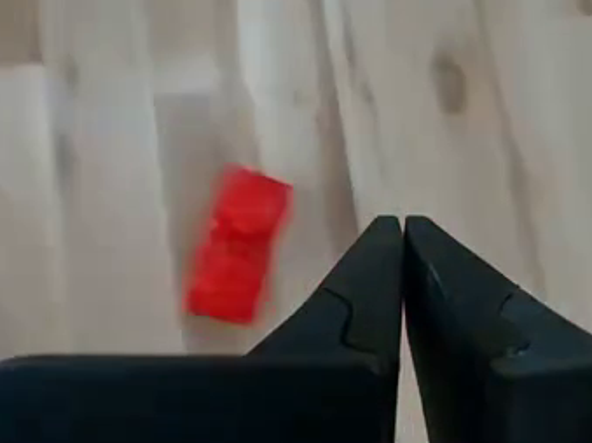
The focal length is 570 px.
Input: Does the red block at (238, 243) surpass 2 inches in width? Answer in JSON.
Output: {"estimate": false}
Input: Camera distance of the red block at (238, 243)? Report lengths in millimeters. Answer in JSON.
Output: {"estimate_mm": 244}
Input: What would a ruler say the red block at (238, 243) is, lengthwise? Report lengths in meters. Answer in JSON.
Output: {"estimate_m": 0.065}
